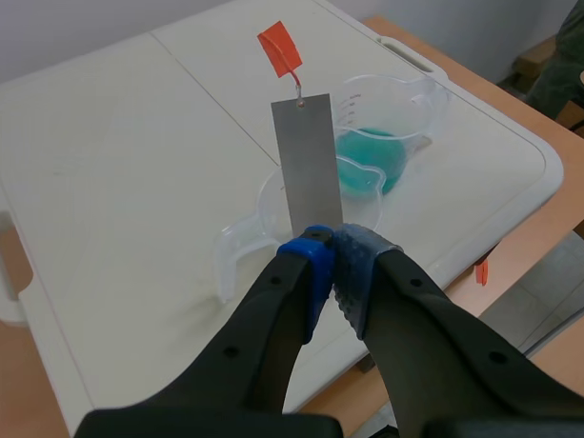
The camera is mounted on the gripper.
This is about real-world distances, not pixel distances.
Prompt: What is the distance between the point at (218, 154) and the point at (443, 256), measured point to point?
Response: about 261 mm

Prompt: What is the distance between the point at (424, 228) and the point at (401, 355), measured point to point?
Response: about 297 mm

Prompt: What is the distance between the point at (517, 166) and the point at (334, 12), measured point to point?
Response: about 379 mm

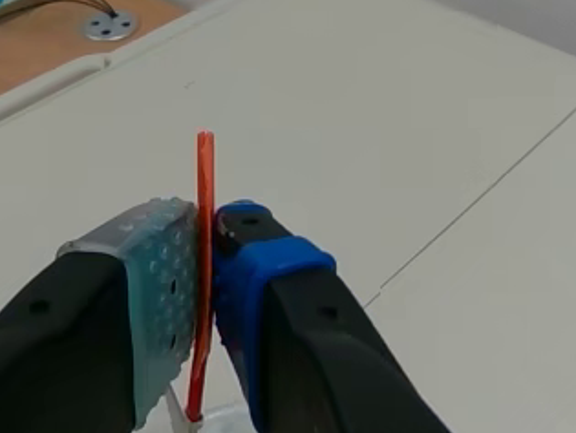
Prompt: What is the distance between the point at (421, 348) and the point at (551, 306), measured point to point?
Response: about 71 mm

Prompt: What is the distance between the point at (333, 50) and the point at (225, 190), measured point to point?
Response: about 159 mm

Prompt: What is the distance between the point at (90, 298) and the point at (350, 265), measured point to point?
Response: about 287 mm

